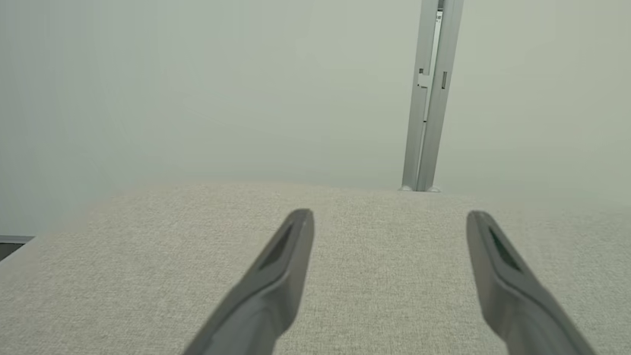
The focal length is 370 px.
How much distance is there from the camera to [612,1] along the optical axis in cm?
65.4

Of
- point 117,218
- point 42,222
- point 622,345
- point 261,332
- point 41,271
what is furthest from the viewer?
point 42,222

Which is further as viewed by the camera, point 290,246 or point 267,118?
point 267,118

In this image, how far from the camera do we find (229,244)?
0.385 meters

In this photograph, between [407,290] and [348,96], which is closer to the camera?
[407,290]

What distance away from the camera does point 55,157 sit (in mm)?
903

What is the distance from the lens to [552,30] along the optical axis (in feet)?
2.261

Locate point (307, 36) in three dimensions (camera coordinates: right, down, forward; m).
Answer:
(-0.012, -0.276, 0.752)

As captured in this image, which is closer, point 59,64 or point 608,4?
point 608,4

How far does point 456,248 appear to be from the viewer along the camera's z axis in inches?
14.26

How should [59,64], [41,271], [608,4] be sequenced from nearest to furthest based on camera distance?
[41,271] < [608,4] < [59,64]

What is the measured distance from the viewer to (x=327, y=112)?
2.640ft

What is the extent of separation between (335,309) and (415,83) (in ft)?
1.940

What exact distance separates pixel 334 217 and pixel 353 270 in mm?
104

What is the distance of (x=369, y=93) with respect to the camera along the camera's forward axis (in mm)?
780

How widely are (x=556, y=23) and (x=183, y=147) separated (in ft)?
2.694

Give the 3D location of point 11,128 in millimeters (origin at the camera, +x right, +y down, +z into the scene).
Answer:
(-643, -102, 886)

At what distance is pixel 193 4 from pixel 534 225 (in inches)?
27.84

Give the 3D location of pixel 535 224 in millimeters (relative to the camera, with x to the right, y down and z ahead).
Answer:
(267, 56, 411)

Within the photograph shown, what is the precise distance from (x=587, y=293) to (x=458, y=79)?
55.5cm

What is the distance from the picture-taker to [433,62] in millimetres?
743

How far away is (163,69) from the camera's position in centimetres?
80.6

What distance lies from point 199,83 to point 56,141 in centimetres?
35.2
